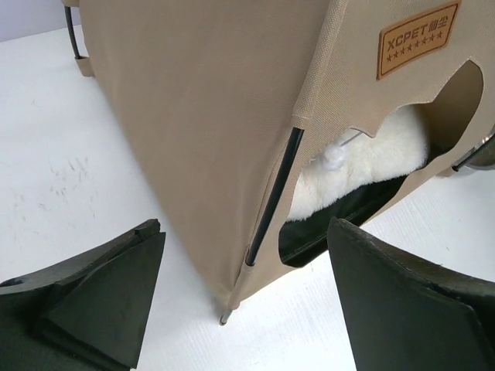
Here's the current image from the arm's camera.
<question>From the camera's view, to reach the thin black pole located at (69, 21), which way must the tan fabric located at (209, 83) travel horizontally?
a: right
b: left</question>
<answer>b</answer>
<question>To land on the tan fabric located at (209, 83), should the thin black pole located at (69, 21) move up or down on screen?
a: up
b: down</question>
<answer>b</answer>
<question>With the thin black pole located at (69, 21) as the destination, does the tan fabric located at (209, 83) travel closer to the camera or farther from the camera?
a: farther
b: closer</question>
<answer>a</answer>
